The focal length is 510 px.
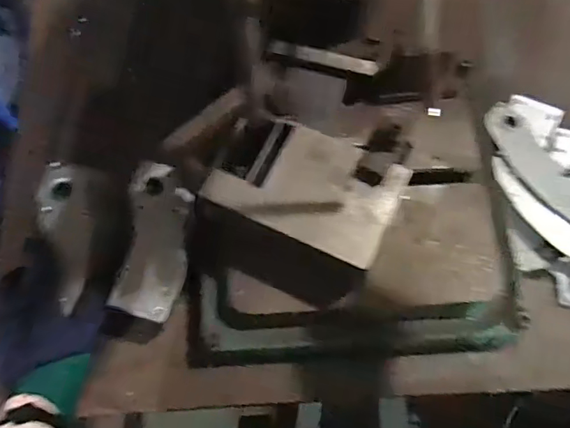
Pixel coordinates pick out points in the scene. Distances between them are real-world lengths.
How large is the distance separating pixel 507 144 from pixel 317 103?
25.3 cm

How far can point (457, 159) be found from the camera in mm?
615

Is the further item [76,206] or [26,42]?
[26,42]

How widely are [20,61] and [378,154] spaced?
0.76 metres

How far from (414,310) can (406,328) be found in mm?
24

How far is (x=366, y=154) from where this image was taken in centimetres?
51.6

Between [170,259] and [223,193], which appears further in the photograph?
[170,259]

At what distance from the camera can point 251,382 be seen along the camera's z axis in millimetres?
600

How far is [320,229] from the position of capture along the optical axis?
19.48 inches

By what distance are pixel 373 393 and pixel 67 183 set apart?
430mm

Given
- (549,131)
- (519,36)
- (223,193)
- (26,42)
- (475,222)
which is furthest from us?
(26,42)

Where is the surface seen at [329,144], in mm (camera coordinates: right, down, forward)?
(45, -70, 513)

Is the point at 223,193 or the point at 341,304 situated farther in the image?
the point at 341,304

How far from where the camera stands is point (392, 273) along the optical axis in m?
0.57

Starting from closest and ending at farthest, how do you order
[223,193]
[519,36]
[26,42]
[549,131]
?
[223,193], [549,131], [519,36], [26,42]

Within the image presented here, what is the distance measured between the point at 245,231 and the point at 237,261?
36 mm

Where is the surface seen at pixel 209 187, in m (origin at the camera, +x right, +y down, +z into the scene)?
(-0.075, -0.026, 0.504)

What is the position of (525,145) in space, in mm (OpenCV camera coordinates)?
(308, -87, 653)

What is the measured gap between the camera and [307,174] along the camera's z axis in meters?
0.51

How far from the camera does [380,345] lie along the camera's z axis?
0.59 m

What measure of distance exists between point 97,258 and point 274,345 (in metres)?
0.22

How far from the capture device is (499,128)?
0.66 meters

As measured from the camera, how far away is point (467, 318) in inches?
22.20
